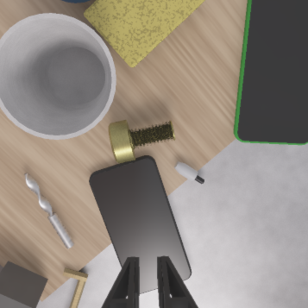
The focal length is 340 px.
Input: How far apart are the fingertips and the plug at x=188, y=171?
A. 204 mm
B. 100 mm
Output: A. 204 mm
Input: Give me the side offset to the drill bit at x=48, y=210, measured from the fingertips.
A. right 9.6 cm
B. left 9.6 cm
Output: B. left 9.6 cm
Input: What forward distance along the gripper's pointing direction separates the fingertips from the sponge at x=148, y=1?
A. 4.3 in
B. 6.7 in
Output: B. 6.7 in
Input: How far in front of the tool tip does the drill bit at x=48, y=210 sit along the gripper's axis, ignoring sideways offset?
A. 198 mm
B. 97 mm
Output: A. 198 mm
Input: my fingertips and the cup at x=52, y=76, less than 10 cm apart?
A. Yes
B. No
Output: B. No
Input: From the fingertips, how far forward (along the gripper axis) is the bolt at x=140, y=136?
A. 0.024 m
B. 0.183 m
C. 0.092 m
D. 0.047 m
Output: B. 0.183 m
